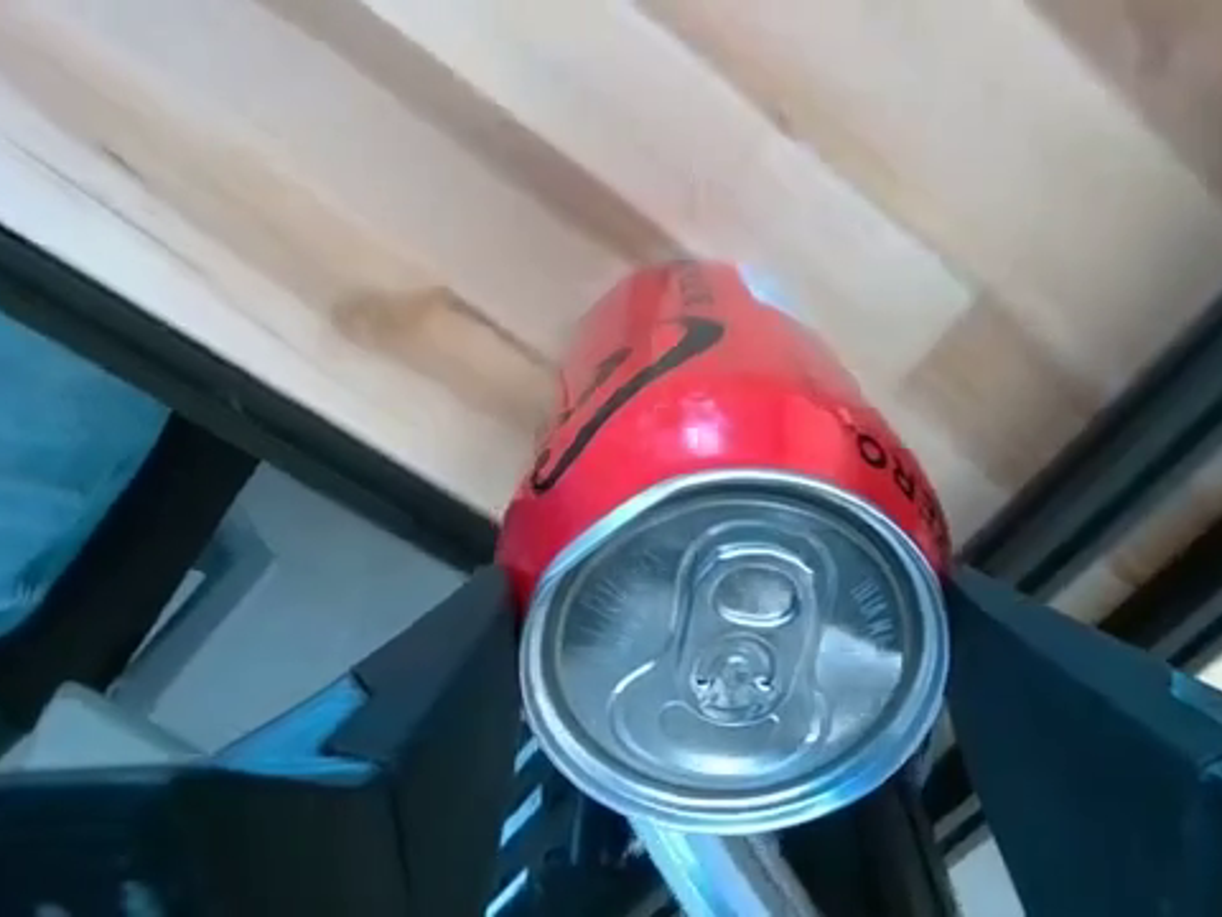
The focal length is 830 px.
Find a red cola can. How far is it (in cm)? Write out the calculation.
Position in the image: (726, 551)
Edges: (500, 547), (945, 547)
Apparent size = 945 - 500 = 445 px
Actual size: about 5.3 cm
Depth = focal length * actual size / apparent size = 830 * 5.3 / 445 = 9.9 cm
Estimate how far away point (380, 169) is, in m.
0.192
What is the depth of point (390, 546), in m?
0.240
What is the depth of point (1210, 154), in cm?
19.6
